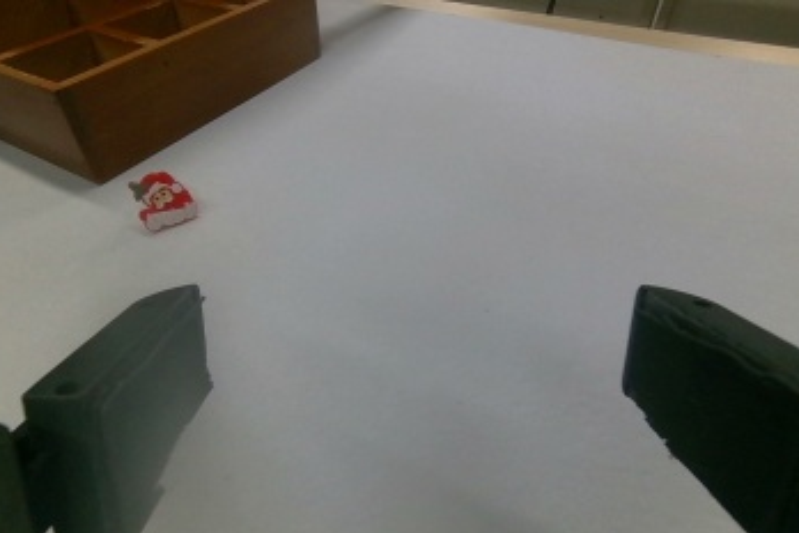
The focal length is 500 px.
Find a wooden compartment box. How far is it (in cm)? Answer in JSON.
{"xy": [88, 79], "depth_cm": 23.2}
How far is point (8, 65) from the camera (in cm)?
25.6
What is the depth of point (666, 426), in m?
0.083
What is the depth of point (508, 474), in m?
0.139
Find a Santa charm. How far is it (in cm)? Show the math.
Location: (161, 194)
Edge pixels: (149, 173), (174, 223)
Apparent span = sqrt((174 - 149)^2 + (223 - 173)^2) = 56 px
Physical span: about 2.4 cm
Depth = focal length * physical span / apparent span = 500 * 2.4 / 56 = 21.4 cm
